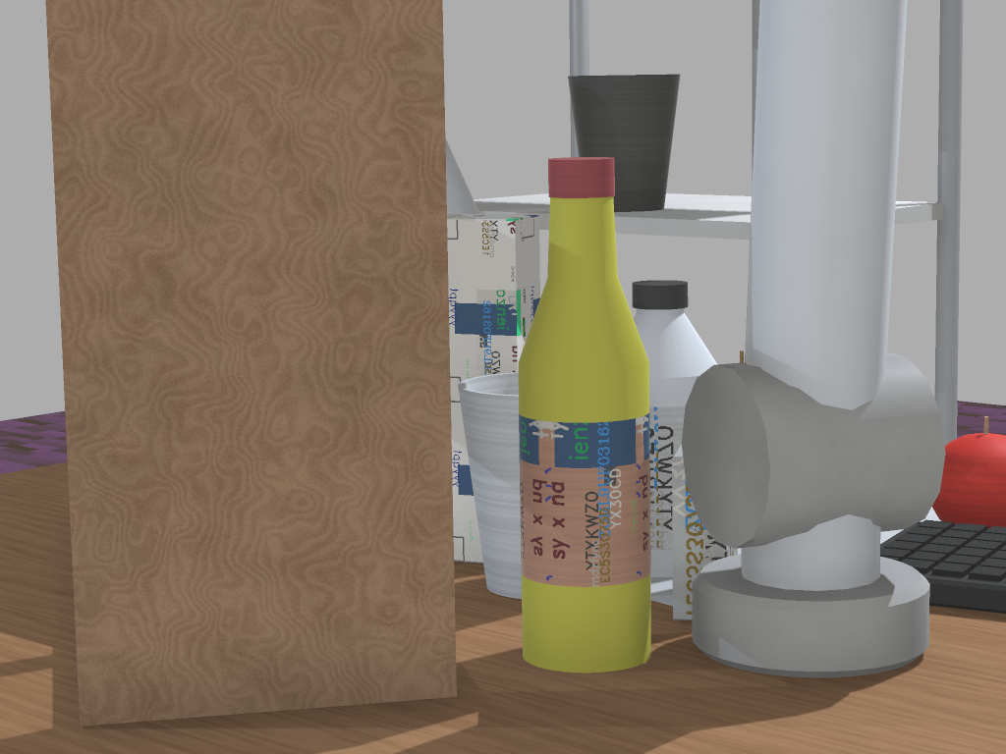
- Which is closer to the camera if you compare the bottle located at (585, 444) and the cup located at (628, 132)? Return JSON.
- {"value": "bottle"}
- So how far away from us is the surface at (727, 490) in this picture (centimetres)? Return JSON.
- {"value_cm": 94.6}
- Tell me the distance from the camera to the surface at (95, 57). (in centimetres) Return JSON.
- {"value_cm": 83.9}
